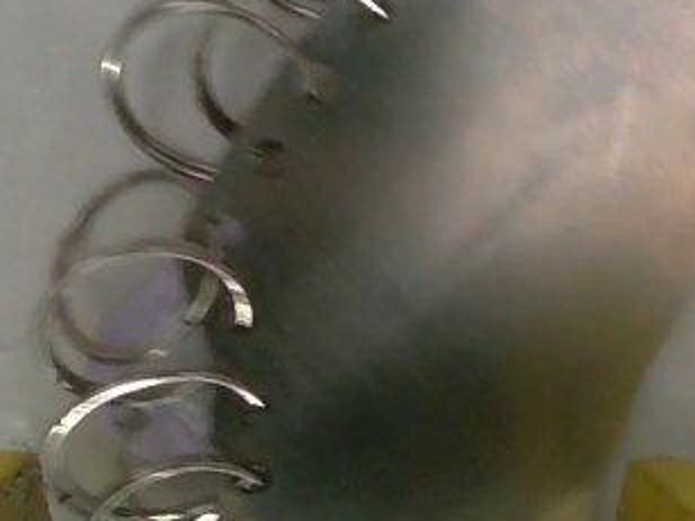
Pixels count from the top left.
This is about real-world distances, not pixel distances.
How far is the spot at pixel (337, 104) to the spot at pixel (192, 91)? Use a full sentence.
The segment joining the spot at pixel (337, 104) and the spot at pixel (192, 91) has a length of 19 millimeters.
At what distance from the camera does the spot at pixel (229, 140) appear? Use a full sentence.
The spot at pixel (229, 140) lies at roughly 100 millimeters from the camera.
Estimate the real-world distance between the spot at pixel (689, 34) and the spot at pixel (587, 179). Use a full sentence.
The straight-line distance between the spot at pixel (689, 34) and the spot at pixel (587, 179) is 20 millimeters.
